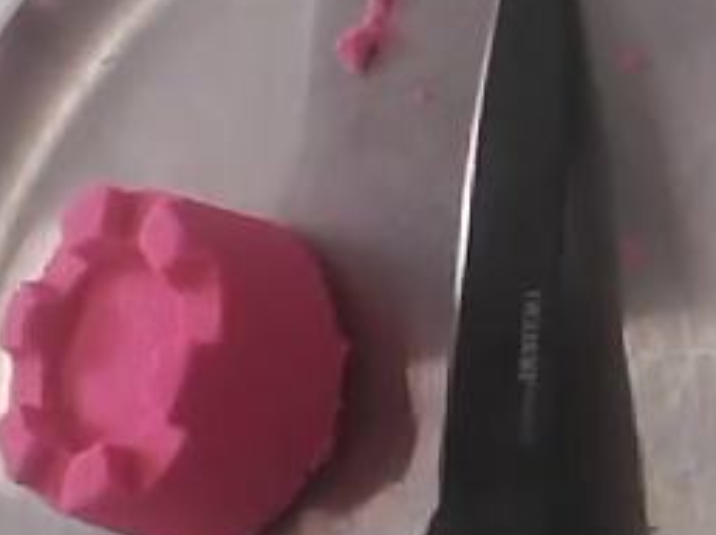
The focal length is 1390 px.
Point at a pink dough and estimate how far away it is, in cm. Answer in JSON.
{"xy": [176, 349], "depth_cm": 24.0}
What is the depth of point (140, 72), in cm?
32.5
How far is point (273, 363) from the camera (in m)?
0.25
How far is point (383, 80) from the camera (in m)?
0.27
